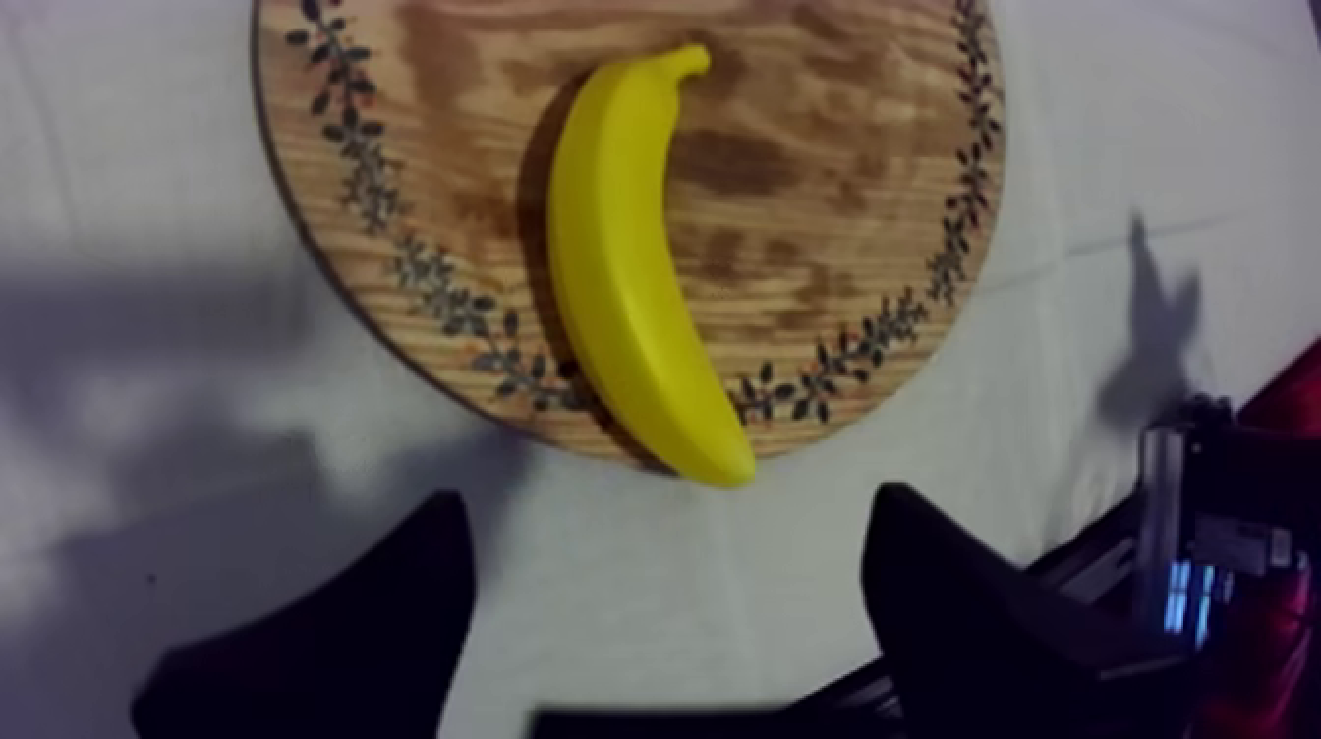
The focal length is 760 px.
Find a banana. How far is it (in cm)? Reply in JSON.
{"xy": [643, 360], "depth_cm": 22.4}
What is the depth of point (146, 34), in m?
0.197
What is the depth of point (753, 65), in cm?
28.5
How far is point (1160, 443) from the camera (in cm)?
41.3
